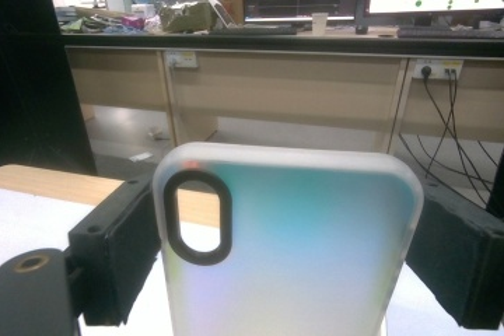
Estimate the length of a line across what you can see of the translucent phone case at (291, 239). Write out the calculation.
True size ≈ 6.3 cm
Edge pixels: (160, 239), (410, 239)
Size in the image = 410 - 160 = 250 px
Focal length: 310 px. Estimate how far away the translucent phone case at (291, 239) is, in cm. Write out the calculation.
Depth = focal length · true size / size in the image = 310 · 6.3 / 250 = 7.8 cm
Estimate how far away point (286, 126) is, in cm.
238.8
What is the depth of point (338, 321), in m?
0.088
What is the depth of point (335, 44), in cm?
112.6
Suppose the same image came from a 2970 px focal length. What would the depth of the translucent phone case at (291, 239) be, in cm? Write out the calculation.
Depth = focal length · true size / size in the image = 2970 · 6.3 / 250 = 74.8 cm
